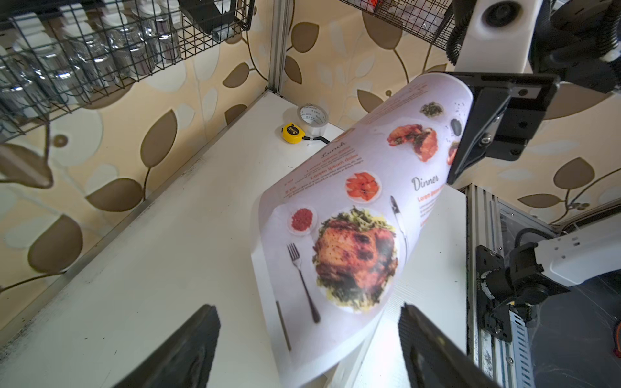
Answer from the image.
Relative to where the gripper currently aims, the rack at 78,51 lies 0.150 meters left and 0.102 meters up.
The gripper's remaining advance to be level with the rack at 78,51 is 0.102 meters.
